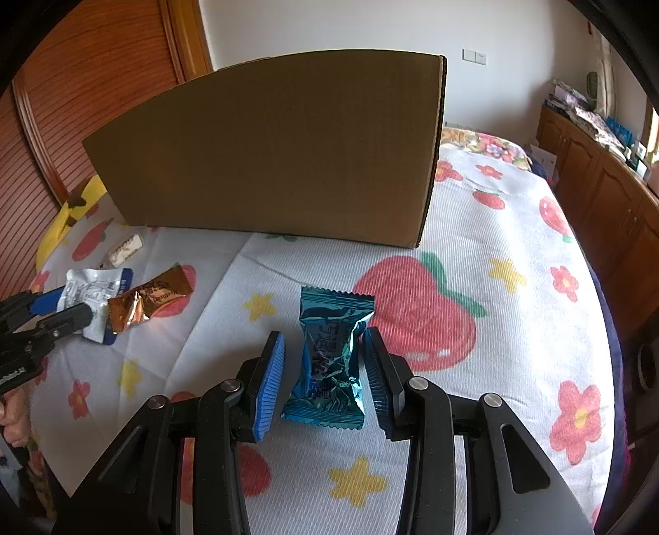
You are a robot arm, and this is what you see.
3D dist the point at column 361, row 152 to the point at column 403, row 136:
2.3 centimeters
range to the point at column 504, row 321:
11.9 centimeters
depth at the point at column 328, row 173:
13.0 centimeters
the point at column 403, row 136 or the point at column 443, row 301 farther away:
the point at column 443, row 301
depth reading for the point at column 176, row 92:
9.8 centimeters
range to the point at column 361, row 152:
11.6 centimeters
